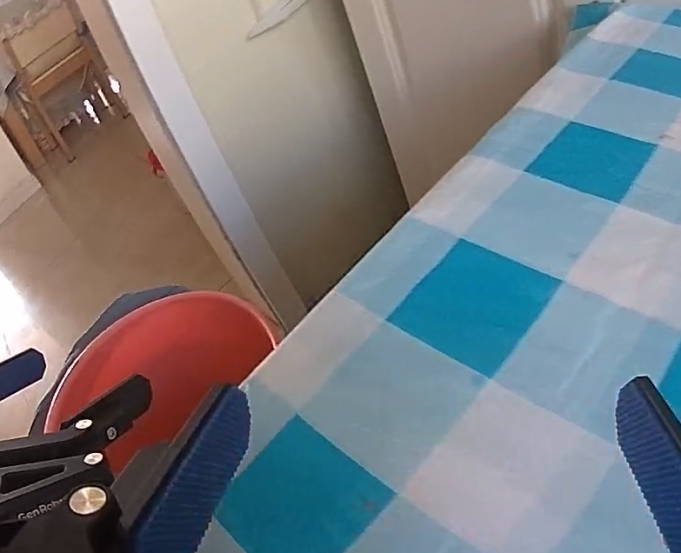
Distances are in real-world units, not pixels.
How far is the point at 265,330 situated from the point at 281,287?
0.520 metres

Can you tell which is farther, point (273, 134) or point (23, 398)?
point (23, 398)

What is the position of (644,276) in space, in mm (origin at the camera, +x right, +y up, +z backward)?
(126, -1, -199)

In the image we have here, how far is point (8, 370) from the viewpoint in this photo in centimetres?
25.2

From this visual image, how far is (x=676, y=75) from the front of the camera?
28.3 centimetres

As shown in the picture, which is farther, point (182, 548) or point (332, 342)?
point (332, 342)

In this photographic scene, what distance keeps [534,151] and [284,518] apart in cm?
22.4

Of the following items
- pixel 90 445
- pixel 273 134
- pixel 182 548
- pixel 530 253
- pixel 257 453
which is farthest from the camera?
pixel 273 134

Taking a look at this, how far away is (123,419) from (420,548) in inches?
5.20

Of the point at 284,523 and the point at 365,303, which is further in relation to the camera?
the point at 365,303

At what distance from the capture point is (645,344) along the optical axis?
7.05 inches

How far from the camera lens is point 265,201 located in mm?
841

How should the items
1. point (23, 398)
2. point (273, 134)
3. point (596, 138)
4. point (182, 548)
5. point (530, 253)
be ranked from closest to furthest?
point (182, 548)
point (530, 253)
point (596, 138)
point (273, 134)
point (23, 398)

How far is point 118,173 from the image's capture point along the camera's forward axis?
1990mm

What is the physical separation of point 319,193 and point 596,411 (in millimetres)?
767

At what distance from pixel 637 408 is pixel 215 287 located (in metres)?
1.234

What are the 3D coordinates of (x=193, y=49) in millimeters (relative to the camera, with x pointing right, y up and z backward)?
(-210, 301, -664)

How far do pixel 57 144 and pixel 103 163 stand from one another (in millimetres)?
566

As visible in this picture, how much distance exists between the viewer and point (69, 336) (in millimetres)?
1380

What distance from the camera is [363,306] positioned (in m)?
0.242

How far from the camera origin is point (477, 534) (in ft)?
0.519

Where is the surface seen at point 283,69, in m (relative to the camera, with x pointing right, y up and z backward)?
(-0.093, 0.307, -0.765)

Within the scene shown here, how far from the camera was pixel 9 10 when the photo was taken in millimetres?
1774
